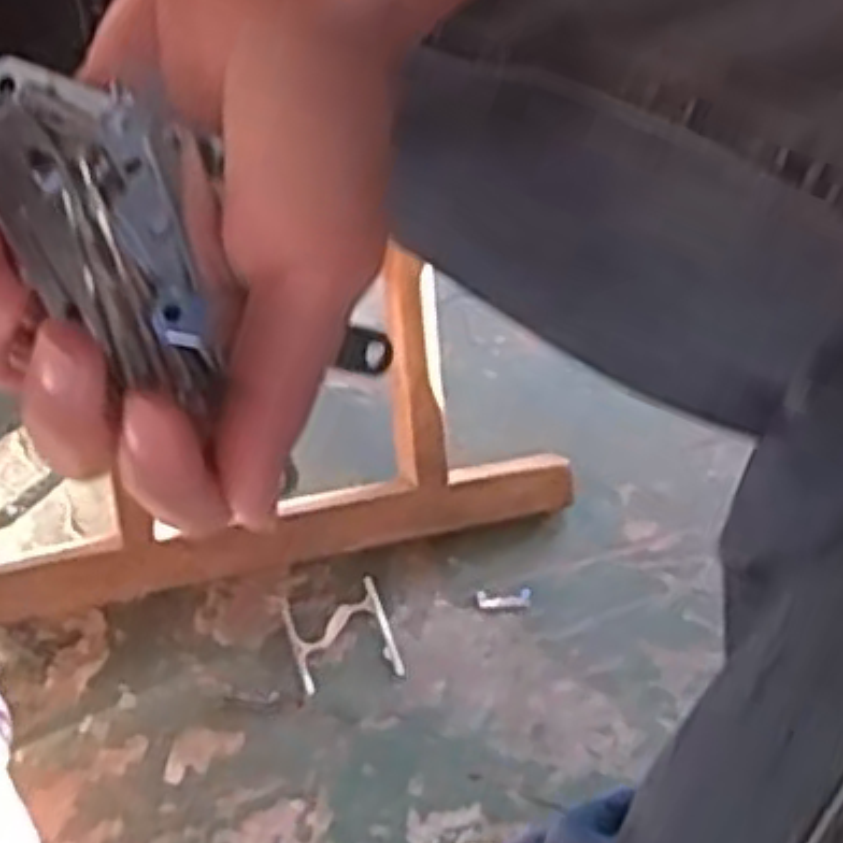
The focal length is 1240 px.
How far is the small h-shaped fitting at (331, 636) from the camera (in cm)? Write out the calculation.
Edges: (290, 651), (391, 624)
Physical size ~ 5.0 cm
Size in pixels = sqrt((391 - 290)**2 + (651 - 624)**2) = 105 px
Depth = focal length * physical size / size in pixels = 1240 * 5.0 / 105 = 59.0 cm
